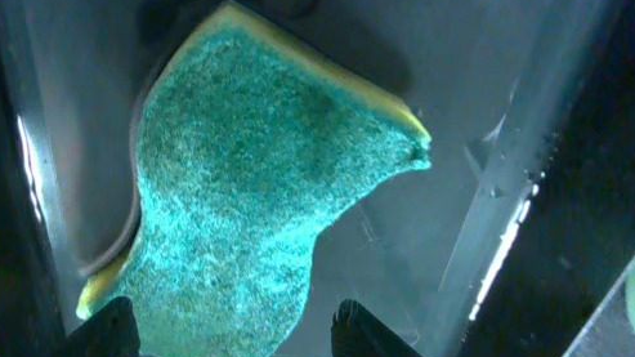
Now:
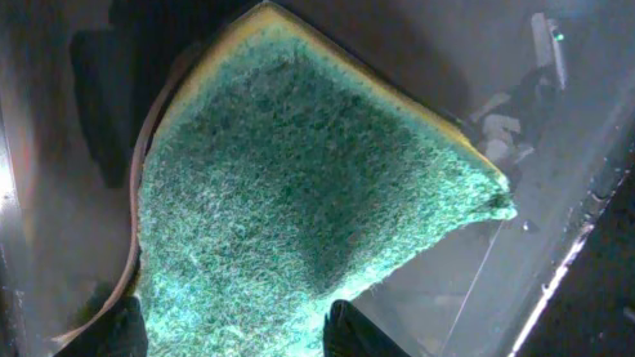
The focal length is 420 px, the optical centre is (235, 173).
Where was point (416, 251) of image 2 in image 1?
[356, 198]
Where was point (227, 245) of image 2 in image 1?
[199, 188]
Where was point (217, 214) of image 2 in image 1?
[189, 163]
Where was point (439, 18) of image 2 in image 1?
[377, 6]
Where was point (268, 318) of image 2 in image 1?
[235, 248]
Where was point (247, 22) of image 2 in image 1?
[211, 17]
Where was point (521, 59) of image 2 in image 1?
[453, 39]
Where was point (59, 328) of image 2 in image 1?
[85, 265]
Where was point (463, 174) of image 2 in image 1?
[381, 131]
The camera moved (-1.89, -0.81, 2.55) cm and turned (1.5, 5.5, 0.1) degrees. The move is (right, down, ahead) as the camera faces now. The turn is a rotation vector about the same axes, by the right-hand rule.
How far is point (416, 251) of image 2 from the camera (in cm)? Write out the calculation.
In image 1: (356, 198)
Lens distortion: small
With the camera's turn undone = (356, 198) rotated by (-1.5, -5.5, -0.1) degrees = (314, 208)
Parallax in x = 314 - 416 = -102 px
Pixels from centre = 314 - 235 = 79 px
Depth = (focal length × move right - pixels from centre × move ahead) / parallax = (420 × (-1.89) - 79 × 2.55) / (-102) = (-793.8 - 201.45) / (-102) = -995.25 / (-102) = 9.8 cm
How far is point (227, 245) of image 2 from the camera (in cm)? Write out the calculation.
In image 1: (199, 188)
Lens distortion: small
With the camera's turn undone = (199, 188) rotated by (-1.5, -5.5, -0.1) degrees = (158, 199)
Parallax in x = 158 - 227 = -69 px
Pixels from centre = 158 - 235 = -77 px
Depth = (focal length × move right - pixels from centre × move ahead) / parallax = (420 × (-1.89) - (-77) × 2.55) / (-69) = (-793.8 - (-196.35)) / (-69) = -597.45 / (-69) = 8.7 cm
